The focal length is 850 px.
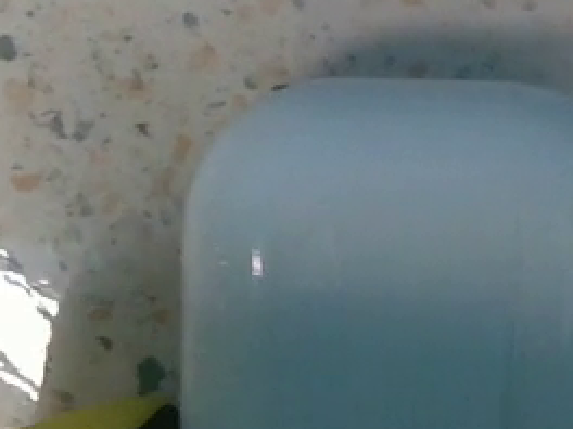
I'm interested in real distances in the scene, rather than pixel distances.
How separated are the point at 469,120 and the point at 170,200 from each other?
36mm

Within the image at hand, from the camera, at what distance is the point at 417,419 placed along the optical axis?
7.3cm

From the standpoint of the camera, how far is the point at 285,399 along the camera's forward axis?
76mm

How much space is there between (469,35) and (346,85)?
17 mm

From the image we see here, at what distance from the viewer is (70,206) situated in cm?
9.6

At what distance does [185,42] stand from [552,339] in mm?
48

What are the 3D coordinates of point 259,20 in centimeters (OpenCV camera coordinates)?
(-0.3, -2.0, 8.9)

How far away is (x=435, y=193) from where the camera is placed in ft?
0.231

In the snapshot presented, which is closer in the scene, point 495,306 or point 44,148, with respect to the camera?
point 495,306

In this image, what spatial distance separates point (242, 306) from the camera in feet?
0.247

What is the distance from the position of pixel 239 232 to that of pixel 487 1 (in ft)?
0.117

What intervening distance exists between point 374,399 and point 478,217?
0.018 meters

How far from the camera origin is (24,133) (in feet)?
0.313

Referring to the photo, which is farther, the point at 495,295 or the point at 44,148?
the point at 44,148

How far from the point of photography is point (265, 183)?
0.242 feet

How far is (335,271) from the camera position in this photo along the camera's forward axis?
0.239 feet

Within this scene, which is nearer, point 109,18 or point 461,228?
point 461,228

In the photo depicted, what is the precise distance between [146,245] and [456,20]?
4.1 centimetres

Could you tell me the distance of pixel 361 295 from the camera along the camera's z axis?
73 millimetres

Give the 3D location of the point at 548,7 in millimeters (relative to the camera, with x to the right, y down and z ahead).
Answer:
(27, -22, 84)

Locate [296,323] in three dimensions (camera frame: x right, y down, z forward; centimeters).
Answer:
(0.1, 0.9, 7.4)
